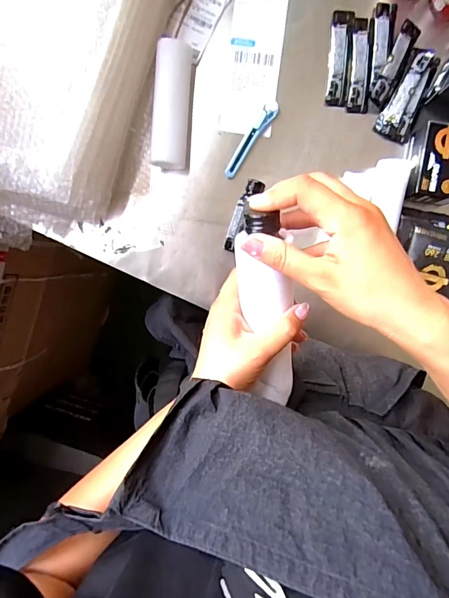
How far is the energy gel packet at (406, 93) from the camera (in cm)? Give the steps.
Edge pixels: (431, 50), (387, 139)
Actual size across the line of sight ≈ 14.5 cm
Apparent size = sqrt((431 - 387)^2 + (139 - 50)^2) = 99 px
Focal length ≈ 390 px
Depth = focal length * actual size / apparent size = 390 * 14.5 / 99 = 57.1 cm
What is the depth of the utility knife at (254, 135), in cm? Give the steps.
Edge pixels: (276, 101), (226, 176)
Actual size across the line of sight ≈ 13.4 cm
Apparent size = sqrt((276 - 226)^2 + (176 - 101)^2) = 90 px
Depth = focal length * actual size / apparent size = 390 * 13.4 / 90 = 58.1 cm
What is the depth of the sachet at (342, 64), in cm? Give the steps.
Edge pixels: (344, 10), (333, 106)
Actual size across the line of sight ≈ 14.0 cm
Apparent size = sqrt((344 - 333)^2 + (106 - 10)^2) = 97 px
Depth = focal length * actual size / apparent size = 390 * 14.0 / 97 = 56.3 cm
